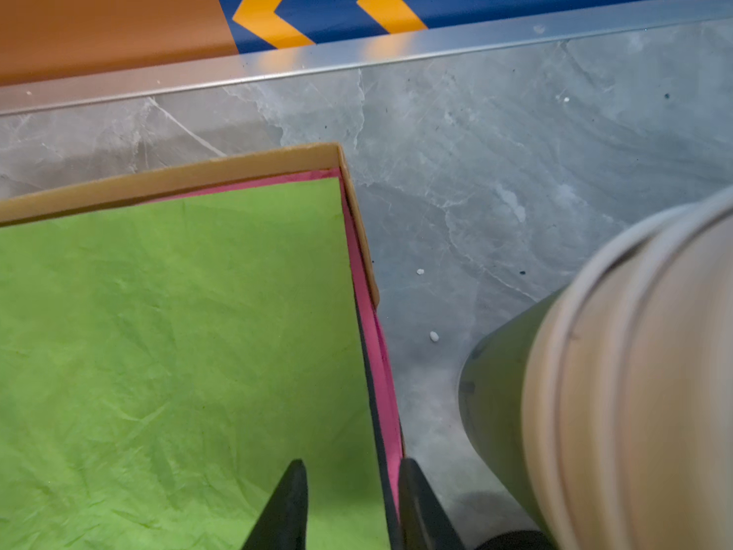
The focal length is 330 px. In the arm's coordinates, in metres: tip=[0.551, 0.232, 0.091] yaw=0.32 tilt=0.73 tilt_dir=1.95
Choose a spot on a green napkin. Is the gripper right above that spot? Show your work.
Green napkin: pixel (128, 354)
Spot straight below the gripper: (359, 456)
Offset right in the image ≈ -0.093 m
Offset up in the image ≈ 0.035 m
Image right, in the arm's axes = (cos(yaw), sin(yaw)) = (cos(0.32), sin(0.32)) = (0.949, 0.315)
Image up, in the arm's axes = (-sin(yaw), cos(yaw)) = (-0.315, 0.949)
Move = offset right * image right + offset up * image up = -0.093 * (0.949, 0.315) + 0.035 * (-0.315, 0.949) = (-0.099, 0.004) m
Target = tip + move = (0.551, 0.232) + (-0.099, 0.004) = (0.452, 0.236) m
Length of the move = sqrt((-0.099)^2 + 0.004^2) = 0.099 m
Lined up (within 0.02 m)? 0.099 >= 0.02, so no
